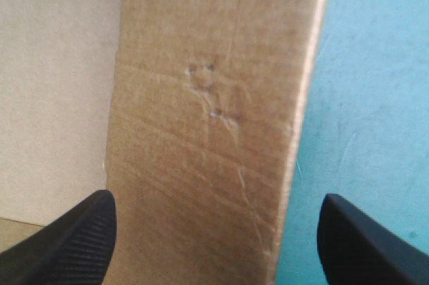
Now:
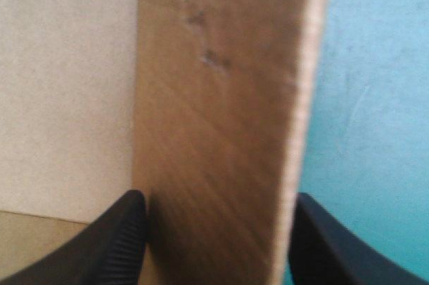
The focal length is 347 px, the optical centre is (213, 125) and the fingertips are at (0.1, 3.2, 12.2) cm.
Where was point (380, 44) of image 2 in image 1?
[363, 102]
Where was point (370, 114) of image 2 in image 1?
[357, 155]
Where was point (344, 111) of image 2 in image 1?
[337, 153]
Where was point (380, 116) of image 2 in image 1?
[365, 157]
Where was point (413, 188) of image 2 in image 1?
[393, 216]
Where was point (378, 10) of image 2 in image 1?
[362, 77]
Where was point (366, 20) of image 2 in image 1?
[353, 83]
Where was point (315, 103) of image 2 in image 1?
[313, 145]
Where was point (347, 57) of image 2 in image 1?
[338, 111]
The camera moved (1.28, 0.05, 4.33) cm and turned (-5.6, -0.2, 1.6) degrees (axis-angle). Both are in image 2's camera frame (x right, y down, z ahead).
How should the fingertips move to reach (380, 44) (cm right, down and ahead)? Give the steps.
In image 1: (363, 102)
Lens distortion: small
Without the rotation = (363, 102) rotated by (5.6, 0.2, -1.6) degrees = (365, 63)
Parallax in y = 63 - 44 = 19 px
Pixels from centre = 63 - 125 = -62 px
Depth = (focal length × move down - pixels from centre × move ahead) / parallax = (347 × 0.05 - (-62) × 4.33) / 19 = (17.35 - (-268.46)) / 19 = 285.81 / 19 = 15.0 cm
Right of the camera = (x - centre x) × depth / focal length = (380 - 213) × 15.0 / 347 = 7.2 cm
Down from the camera = (y - centre y) × depth / focal length = (44 - 125) × 15.0 / 347 = -3.5 cm
Offset = (right, down, depth) - fingertips = (7.2, -3.5, 15.0) - (0.1, 3.2, 12.2) = (7.1, -6.7, 2.8) cm
Would the fingertips close on that exact spot? no
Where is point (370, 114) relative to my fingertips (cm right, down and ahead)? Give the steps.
In image 1: (357, 155)
Lens distortion: small
Without the rotation = (357, 155) rotated by (5.6, 0.2, -1.6) degrees = (358, 117)
Parallax in x = 358 - 370 = -12 px
Pixels from centre = 358 - 213 = 145 px
Depth = (focal length × move right - pixels from centre × move ahead) / parallax = (347 × 1.28 - 145 × 4.33) / (-12) = (444.16 - 627.85) / (-12) = -183.69 / (-12) = 15.3 cm
Right of the camera = (x - centre x) × depth / focal length = (370 - 213) × 15.3 / 347 = 6.9 cm
Down from the camera = (y - centre y) × depth / focal length = (114 - 125) × 15.3 / 347 = -0.5 cm
Offset = (right, down, depth) - fingertips = (6.9, -0.5, 15.3) - (0.1, 3.2, 12.2) = (6.8, -3.7, 3.1) cm
Would the fingertips close on that exact spot? no
